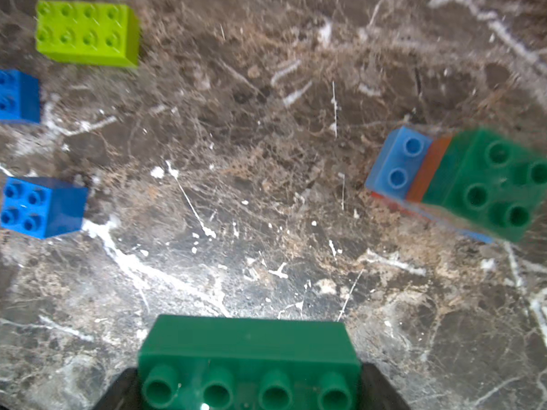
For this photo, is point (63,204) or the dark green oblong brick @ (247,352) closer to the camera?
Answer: the dark green oblong brick @ (247,352)
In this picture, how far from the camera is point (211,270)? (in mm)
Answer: 226 mm
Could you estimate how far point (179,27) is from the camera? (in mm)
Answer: 215 mm
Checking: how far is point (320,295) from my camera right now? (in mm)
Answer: 225 mm
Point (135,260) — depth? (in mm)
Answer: 226 mm
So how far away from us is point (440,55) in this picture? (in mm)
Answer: 214 mm
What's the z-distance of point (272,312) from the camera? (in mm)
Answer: 227 mm
